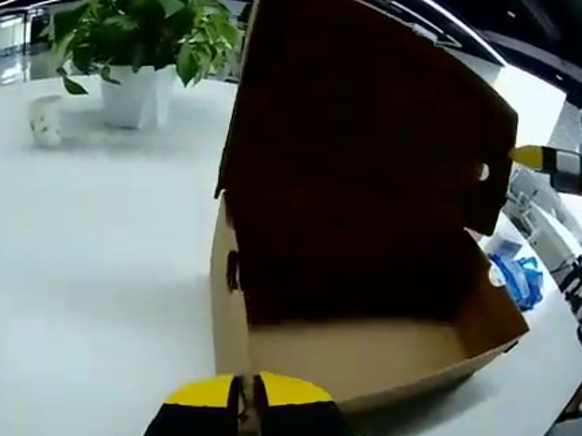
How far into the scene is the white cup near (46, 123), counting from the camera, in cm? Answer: 32.3 cm, roughly.
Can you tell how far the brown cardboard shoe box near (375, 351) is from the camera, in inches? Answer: Roughly 8.5 in from the viewpoint.
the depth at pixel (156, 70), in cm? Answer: I'd estimate 39.9 cm.
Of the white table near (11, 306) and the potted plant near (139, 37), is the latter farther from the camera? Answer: Yep
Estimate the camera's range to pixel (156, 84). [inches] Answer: 16.7 in.
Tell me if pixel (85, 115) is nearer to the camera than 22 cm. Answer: Nope
